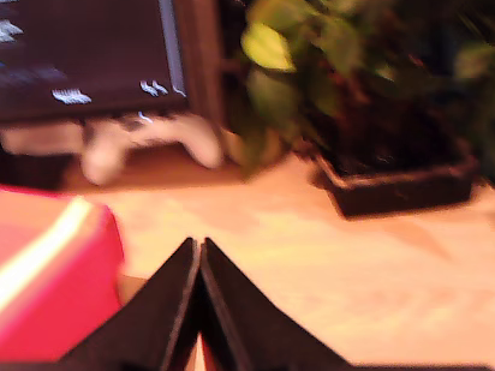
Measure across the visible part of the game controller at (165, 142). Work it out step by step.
True span ~ 16.3 cm
Opposite edges: (80, 156), (217, 135)
Span in pixels = sqrt((217 - 80)**2 + (156 - 135)**2) = 139 px
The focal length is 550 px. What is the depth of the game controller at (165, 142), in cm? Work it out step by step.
Depth = focal length * true span / span in pixels = 550 * 16.3 / 139 = 64.5 cm
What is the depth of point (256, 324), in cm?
8.8
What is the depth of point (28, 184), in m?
0.642
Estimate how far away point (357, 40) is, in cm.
41.3
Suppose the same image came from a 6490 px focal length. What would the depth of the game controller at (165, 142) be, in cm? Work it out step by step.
Depth = focal length * true span / span in pixels = 6490 * 16.3 / 139 = 761.1 cm
